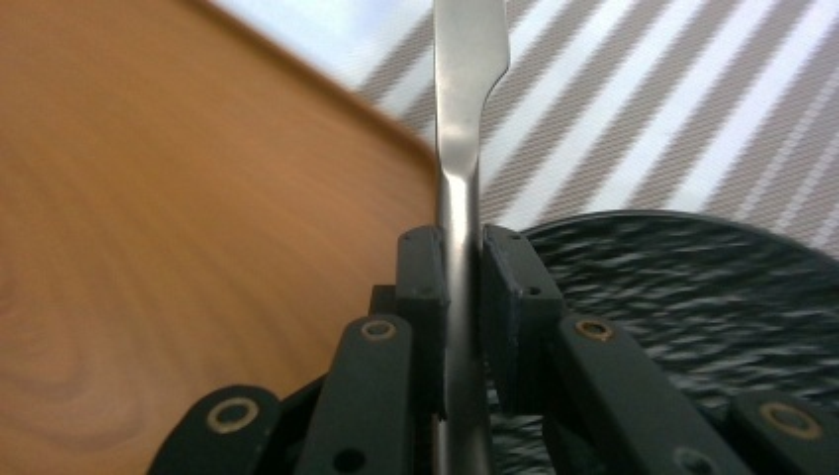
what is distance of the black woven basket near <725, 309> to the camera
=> Approx. 0.133 m
